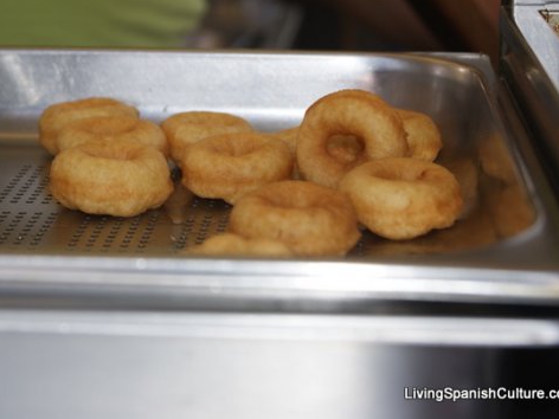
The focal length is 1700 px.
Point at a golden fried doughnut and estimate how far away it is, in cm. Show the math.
Position in the image: (299, 218)
Edges: (233, 207), (358, 229)
Size in pixels = sqrt((358 - 233)**2 + (229 - 207)**2) = 127 px
Physical size ~ 5.8 cm
Depth = focal length * physical size / size in pixels = 1700 * 5.8 / 127 = 77.6 cm
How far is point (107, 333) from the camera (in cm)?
69.6
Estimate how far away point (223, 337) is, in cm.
69.3
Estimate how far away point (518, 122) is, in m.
0.85
